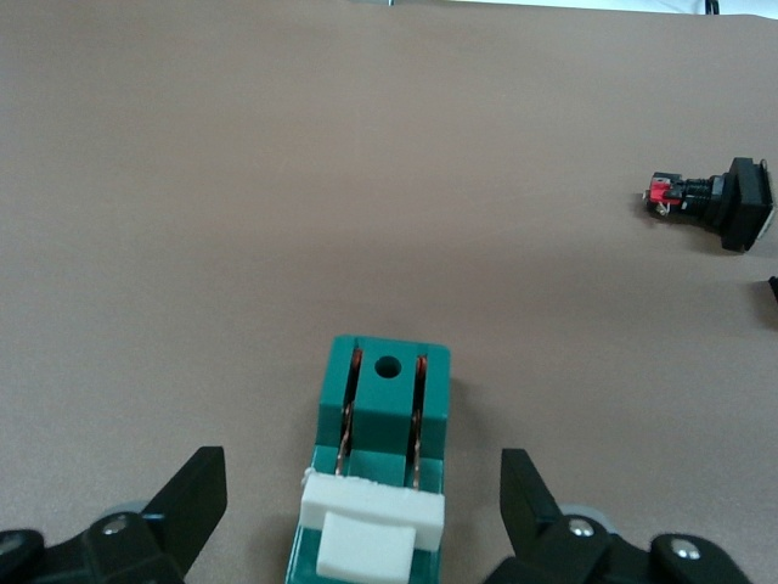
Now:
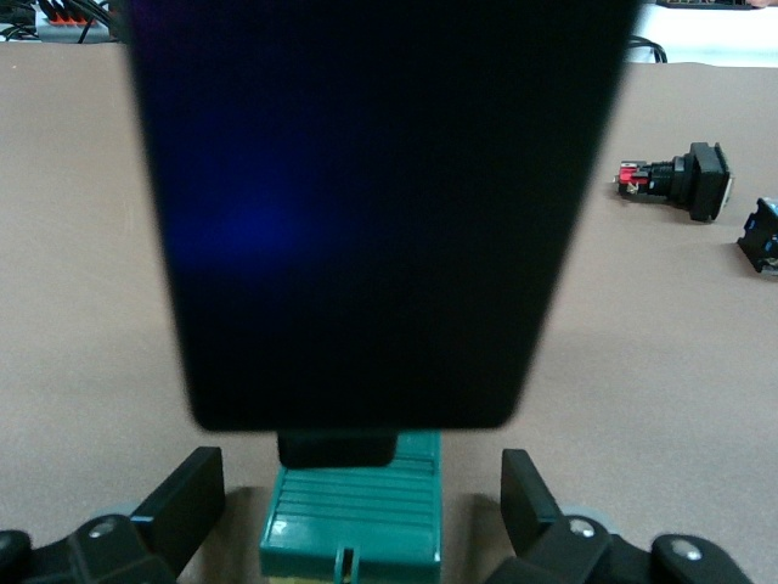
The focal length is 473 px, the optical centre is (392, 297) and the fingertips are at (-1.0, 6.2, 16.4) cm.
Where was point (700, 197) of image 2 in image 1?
[736, 225]
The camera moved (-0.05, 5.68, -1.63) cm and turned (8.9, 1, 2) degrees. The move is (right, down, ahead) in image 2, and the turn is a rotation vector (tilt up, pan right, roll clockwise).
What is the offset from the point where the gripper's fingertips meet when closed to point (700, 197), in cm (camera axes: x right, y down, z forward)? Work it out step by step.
Same point in image 1: (736, 225)
Lens distortion: small
Corrected for the turn = (736, 225) rotated by (-8.9, -1, -2) degrees = (718, 288)
Disparity in y = 288 - 197 = 91 px
Pixels from centre = 288 - 297 = -9 px
Depth = (focal length * move down - pixels from centre * move ahead) / disparity = (473 * 5.68 - (-9) * (-1.63)) / 91 = (2686.64 - 14.67) / 91 = 2671.97 / 91 = 29.4 cm
Right of the camera ≈ 19.4 cm
Down from the camera ≈ -6.3 cm
From the fingertips = (right, down, depth) - fingertips = (19.4, -6.3, 29.4) - (-1.0, 6.2, 16.4) = (20.4, -12.5, 13.0) cm
Between the fingers? no
